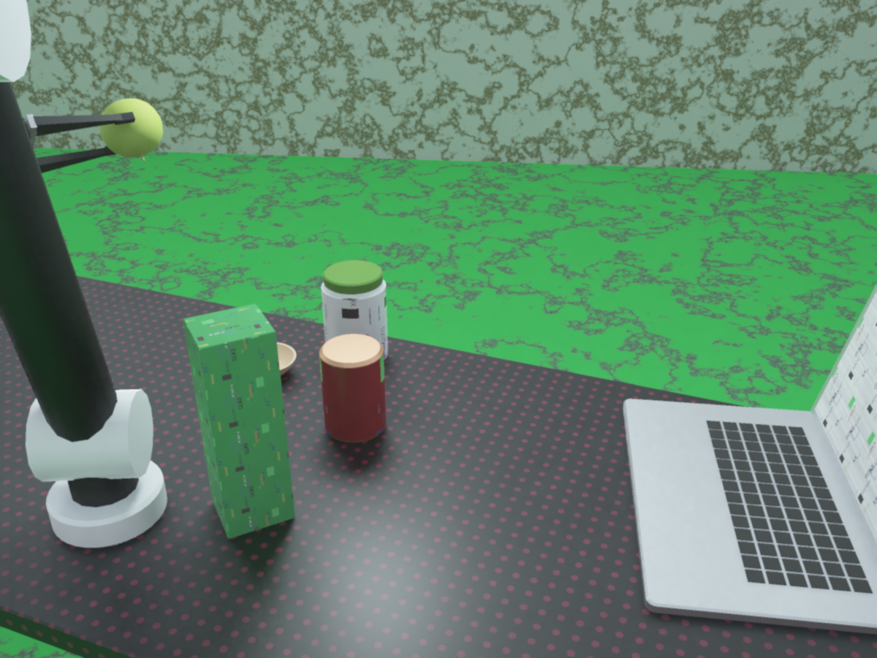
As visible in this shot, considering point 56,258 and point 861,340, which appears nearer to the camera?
point 56,258

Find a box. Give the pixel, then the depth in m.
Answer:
[241, 417], 0.799 m

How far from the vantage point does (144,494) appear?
0.862 metres

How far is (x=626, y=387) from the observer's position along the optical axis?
1.105 metres

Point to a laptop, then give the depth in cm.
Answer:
(764, 501), 88.6 cm

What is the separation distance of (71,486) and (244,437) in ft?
0.619

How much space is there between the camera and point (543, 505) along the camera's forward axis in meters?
0.901

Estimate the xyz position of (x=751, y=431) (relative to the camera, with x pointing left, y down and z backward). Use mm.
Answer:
(-369, 121, -998)

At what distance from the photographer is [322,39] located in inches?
156.88

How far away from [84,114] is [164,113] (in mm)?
423

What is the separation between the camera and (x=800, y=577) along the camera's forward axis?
793 millimetres

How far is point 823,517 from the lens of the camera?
866 mm

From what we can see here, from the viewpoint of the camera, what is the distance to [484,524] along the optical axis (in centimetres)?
87.5

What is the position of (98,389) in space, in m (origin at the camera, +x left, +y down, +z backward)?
(0.313, 0.056, -0.780)

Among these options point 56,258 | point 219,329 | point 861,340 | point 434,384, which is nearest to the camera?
point 56,258

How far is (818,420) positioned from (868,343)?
12.0 cm

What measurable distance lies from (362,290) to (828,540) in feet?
1.972

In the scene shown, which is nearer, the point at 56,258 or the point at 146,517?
the point at 56,258

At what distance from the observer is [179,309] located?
1297 millimetres
